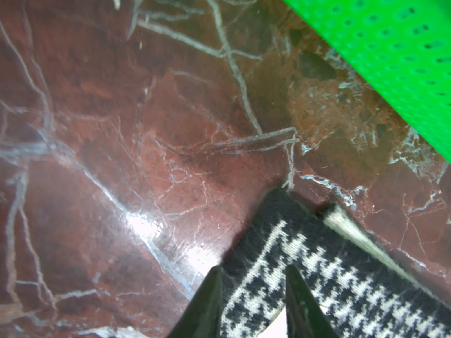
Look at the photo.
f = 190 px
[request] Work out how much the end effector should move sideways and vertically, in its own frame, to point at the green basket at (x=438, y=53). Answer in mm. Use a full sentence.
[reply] The alignment correction needed for the green basket at (x=438, y=53) in the tool frame is 61 mm to the right and 92 mm up.
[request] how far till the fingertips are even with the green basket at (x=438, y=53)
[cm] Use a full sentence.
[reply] In the gripper's forward direction, the gap from the tips to the green basket at (x=438, y=53) measures 1.0 cm.
